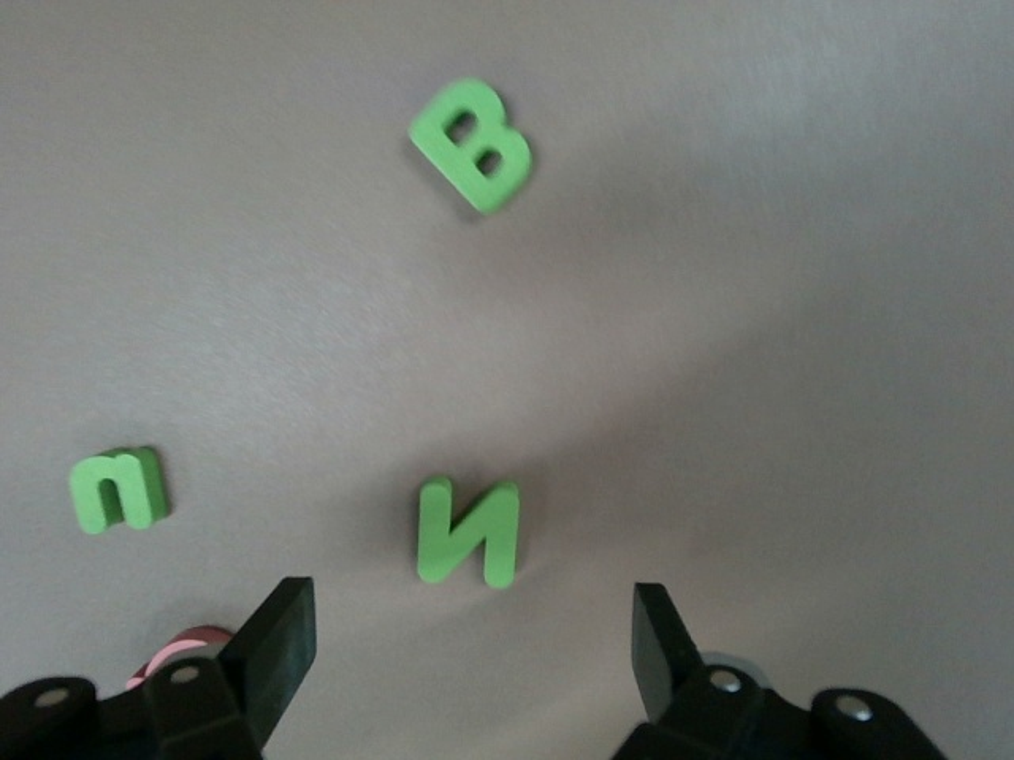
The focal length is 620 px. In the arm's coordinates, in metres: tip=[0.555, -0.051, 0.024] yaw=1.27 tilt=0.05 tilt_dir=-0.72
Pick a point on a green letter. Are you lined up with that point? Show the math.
Green letter: pixel (491, 523)
Going straight down, the gripper lands at: (481, 571)
Gap right in the picture ≈ 0.004 m
Gap up in the picture ≈ 0.019 m
Picture right, in the arm's axes = (cos(yaw), sin(yaw)) = (cos(1.27), sin(1.27)) = (0.296, 0.955)
Picture up, in the arm's axes = (-sin(yaw), cos(yaw)) = (-0.955, 0.296)
Move = gap right * picture right + gap up * picture up = 0.004 * (0.296, 0.955) + 0.019 * (-0.955, 0.296) = (-0.017, 0.009) m
New position = tip + move = (0.555, -0.051) + (-0.017, 0.009) = (0.538, -0.042) m
Length of the move = sqrt((-0.017)^2 + 0.009^2) = 0.019 m
Lined up (within 0.02 m)? 0.019 < 0.02, so yes
